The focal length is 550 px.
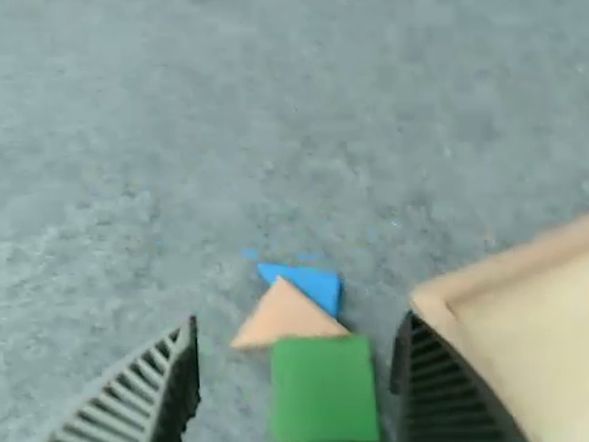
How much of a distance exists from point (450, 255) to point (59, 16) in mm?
263

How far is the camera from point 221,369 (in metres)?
0.193

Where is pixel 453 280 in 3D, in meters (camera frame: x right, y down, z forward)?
(0.055, 0.021, 0.196)

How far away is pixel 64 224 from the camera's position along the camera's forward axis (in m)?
0.237

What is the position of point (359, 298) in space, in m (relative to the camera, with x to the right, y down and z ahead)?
(0.024, 0.028, 0.202)

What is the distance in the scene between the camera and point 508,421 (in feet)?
0.297

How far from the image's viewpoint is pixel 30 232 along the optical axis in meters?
0.237

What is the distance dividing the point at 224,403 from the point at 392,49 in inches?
6.95

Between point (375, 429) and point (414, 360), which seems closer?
point (414, 360)

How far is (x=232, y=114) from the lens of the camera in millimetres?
257

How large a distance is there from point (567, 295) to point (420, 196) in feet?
0.203

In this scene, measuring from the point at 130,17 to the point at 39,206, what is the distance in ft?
0.421

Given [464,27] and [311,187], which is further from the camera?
[464,27]

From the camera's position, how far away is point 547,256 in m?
0.199

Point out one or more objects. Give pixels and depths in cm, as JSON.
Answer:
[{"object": "green square", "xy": [326, 391], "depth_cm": 17.3}, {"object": "tan triangle", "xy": [285, 317], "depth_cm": 18.7}]

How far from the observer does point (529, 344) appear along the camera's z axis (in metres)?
0.185

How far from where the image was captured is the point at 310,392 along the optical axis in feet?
0.569

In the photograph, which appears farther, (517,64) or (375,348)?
(517,64)
